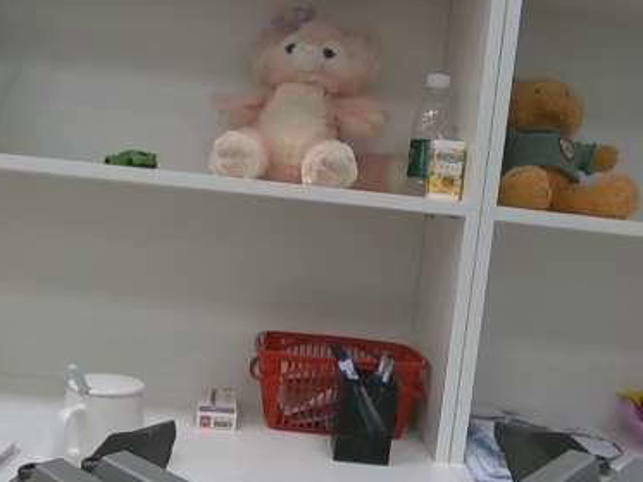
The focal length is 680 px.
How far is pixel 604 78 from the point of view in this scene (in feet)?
3.676

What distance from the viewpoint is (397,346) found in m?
1.086

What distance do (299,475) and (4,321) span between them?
585 millimetres

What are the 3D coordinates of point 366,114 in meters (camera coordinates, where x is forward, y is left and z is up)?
(0.958, -0.062, 0.176)

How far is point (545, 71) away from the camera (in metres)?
1.113

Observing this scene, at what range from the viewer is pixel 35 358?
3.528ft

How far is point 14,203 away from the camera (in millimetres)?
1064

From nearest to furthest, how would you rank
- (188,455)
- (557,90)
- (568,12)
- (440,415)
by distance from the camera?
(188,455) → (440,415) → (557,90) → (568,12)

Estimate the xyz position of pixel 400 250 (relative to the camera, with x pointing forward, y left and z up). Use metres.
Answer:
(1.108, -0.128, -0.017)

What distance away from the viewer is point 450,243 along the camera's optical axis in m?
0.931

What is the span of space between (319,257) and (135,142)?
34.7cm

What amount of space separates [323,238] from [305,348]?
0.594 feet

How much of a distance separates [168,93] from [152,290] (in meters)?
0.314

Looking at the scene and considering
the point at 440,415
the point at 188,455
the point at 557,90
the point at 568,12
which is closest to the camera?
the point at 188,455

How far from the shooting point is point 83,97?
1.066m

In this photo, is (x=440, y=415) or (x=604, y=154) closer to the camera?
(x=440, y=415)

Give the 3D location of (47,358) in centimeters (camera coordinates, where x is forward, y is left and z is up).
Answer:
(107.7, 44.8, -19.3)

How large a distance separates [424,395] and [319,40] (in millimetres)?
533

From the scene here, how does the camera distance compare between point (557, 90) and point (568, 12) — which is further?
point (568, 12)

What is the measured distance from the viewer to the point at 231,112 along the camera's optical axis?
0.979 metres

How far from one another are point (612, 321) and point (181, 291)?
72.0 centimetres

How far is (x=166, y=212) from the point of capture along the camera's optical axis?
42.52 inches
